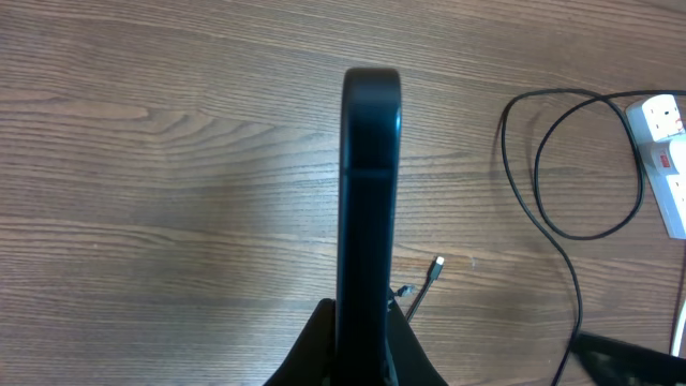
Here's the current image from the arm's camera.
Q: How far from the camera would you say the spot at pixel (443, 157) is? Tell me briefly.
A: Around 43.2 cm.
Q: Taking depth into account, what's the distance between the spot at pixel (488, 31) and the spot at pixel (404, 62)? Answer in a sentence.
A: My estimate is 12.7 cm.
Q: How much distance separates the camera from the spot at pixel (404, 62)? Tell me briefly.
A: Approximately 42.4 cm.
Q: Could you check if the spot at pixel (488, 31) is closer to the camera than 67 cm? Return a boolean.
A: true
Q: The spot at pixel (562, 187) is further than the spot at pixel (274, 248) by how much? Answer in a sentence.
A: The spot at pixel (562, 187) is 8.2 cm farther back.
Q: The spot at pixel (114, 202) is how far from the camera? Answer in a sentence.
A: The spot at pixel (114, 202) sits about 35.3 cm away.
